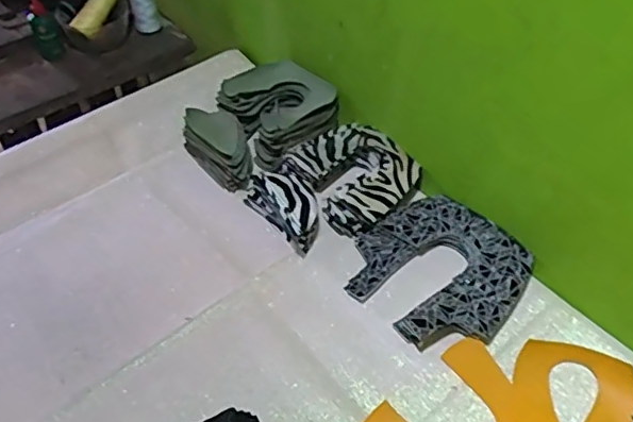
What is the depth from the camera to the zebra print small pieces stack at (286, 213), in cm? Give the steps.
Edges: (252, 174), (317, 234)
True size across the view ≈ 11.6 cm
Apparent size = √((317 − 252)² + (234 − 174)²) = 88 px
Focal length ≈ 620 px
Depth = focal length × true size ÷ apparent size = 620 × 11.6 ÷ 88 = 81.7 cm
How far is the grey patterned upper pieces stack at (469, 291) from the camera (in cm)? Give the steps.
Edges: (359, 234), (495, 337)
True size across the view ≈ 20.4 cm
Apparent size = √((495 − 359)² + (337 − 234)²) = 171 px
Depth = focal length × true size ÷ apparent size = 620 × 20.4 ÷ 171 = 74.0 cm
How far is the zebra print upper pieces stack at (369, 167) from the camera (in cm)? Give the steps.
Edges: (318, 135), (391, 212)
True size across the view ≈ 14.3 cm
Apparent size = √((391 − 318)² + (212 − 135)²) = 106 px
Depth = focal length × true size ÷ apparent size = 620 × 14.3 ÷ 106 = 83.6 cm
